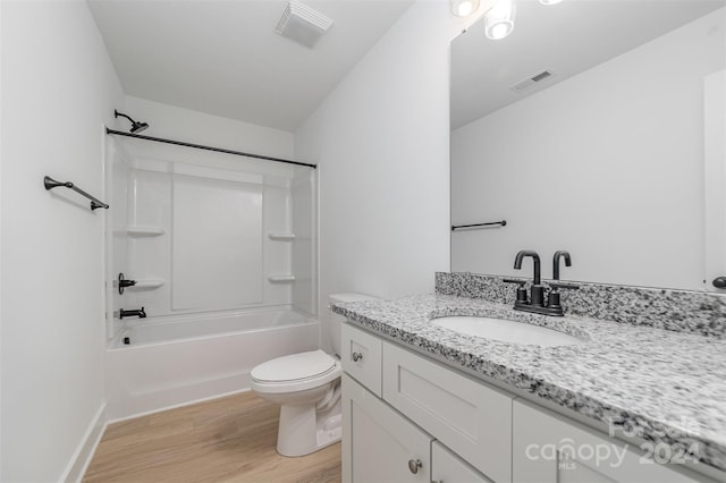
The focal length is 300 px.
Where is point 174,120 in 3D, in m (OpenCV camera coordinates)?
(-1.74, -1.12, 2.77)

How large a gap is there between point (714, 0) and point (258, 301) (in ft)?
10.8

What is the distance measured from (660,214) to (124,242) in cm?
316

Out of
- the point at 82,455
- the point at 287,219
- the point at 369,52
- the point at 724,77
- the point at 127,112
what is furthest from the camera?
the point at 287,219

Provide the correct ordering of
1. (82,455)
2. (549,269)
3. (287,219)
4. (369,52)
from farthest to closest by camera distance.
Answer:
(287,219)
(369,52)
(82,455)
(549,269)

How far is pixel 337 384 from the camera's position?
182 centimetres

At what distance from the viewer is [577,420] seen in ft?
1.49

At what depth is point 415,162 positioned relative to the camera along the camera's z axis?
159cm

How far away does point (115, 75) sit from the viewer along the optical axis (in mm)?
2203

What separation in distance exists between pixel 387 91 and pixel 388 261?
1028 millimetres

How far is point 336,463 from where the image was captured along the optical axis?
1.50m

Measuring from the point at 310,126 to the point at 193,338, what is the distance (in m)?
2.10

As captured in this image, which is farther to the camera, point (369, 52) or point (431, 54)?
point (369, 52)

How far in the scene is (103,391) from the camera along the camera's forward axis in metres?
1.86

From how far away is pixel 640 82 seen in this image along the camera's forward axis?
79 centimetres

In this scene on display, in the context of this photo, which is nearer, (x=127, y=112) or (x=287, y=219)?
(x=127, y=112)

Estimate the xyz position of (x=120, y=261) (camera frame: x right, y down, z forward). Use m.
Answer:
(-1.87, 0.15, 2.32)

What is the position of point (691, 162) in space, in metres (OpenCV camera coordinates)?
(0.77, -0.19, 0.70)

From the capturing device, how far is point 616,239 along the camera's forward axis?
2.75 feet

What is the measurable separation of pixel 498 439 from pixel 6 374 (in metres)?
1.33

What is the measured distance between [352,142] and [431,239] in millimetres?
1086

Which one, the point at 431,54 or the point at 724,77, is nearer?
the point at 724,77

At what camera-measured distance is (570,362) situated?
0.54m
